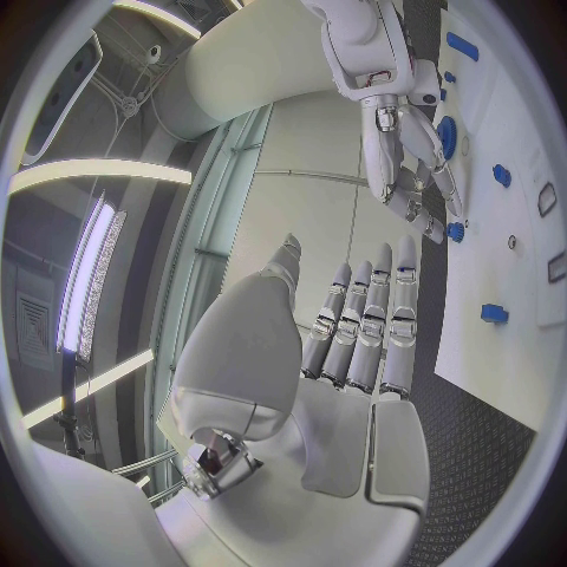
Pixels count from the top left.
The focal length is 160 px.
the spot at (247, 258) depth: 107.5cm
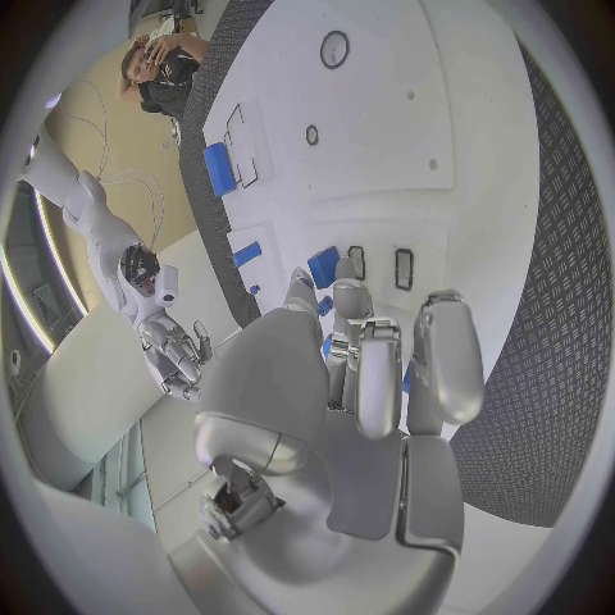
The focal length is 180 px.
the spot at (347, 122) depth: 8.0cm
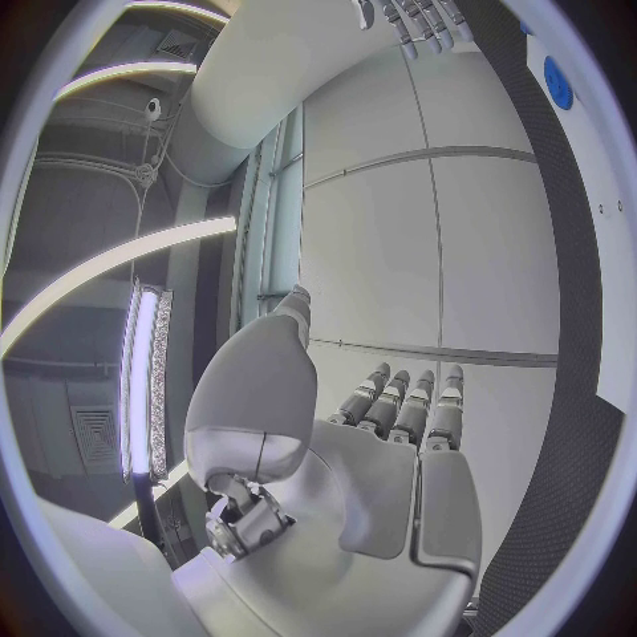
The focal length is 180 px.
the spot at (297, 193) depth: 143.0cm
